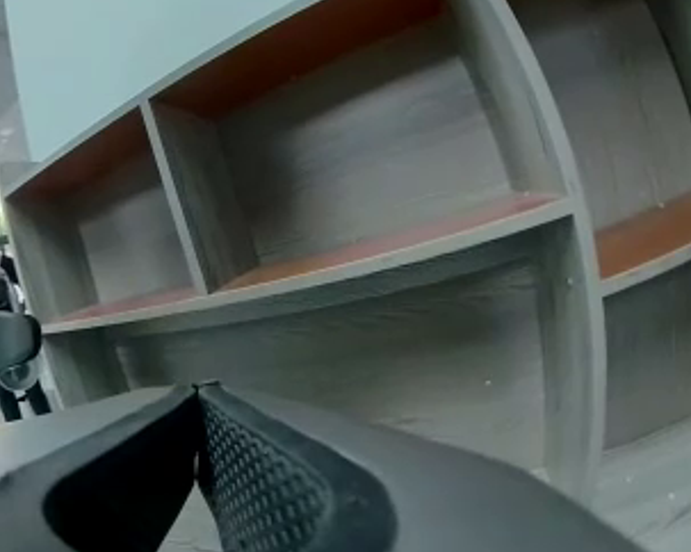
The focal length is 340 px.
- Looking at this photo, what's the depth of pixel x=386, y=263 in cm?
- ~27.6 centimeters
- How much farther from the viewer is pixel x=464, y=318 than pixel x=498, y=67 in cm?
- ~14.3 centimeters
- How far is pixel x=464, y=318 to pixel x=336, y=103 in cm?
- ~27.9 centimeters
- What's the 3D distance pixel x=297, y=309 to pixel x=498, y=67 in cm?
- ~32.5 centimeters
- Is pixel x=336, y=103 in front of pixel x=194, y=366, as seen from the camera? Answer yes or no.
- Yes
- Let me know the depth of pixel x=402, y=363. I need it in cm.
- ~43.8 centimeters
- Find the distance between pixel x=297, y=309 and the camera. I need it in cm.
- ~42.8 centimeters
